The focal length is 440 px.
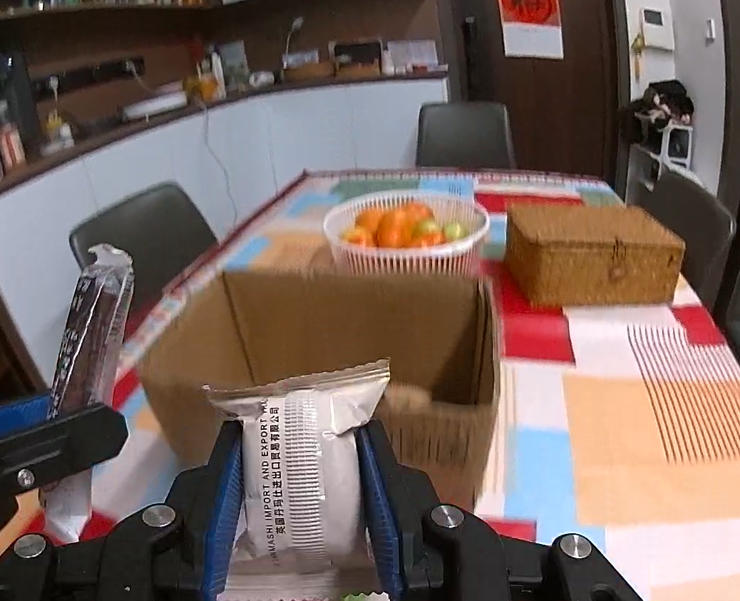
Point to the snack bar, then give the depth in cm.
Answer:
(93, 331), 11.4 cm

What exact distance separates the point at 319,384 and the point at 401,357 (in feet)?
0.934

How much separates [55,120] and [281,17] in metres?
1.346

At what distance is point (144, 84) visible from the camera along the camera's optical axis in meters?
1.641

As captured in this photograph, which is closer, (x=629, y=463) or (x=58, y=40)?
(x=629, y=463)

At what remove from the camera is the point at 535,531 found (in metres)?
0.296

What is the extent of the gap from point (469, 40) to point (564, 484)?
2316mm

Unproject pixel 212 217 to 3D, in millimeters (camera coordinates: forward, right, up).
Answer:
(1625, -608, 332)

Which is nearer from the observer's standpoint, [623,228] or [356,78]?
[623,228]

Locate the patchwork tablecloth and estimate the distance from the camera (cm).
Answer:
[652, 452], 34.1 cm

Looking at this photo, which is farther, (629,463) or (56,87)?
(56,87)

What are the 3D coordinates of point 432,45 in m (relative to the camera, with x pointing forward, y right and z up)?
(1.893, 0.348, 1.242)

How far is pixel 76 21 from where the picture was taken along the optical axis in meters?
1.132

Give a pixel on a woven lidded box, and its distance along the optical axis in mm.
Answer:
(592, 252), 519 mm

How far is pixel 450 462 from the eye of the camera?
0.781 ft

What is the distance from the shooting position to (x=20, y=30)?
3.001 feet

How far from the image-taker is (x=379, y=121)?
1913mm

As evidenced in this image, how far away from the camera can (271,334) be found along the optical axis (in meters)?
0.404

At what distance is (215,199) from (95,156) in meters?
0.631

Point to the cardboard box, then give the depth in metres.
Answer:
[445, 445], 0.230 metres

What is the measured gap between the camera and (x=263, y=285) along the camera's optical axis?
376mm

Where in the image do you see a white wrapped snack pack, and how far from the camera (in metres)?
(303, 466), 0.093 metres
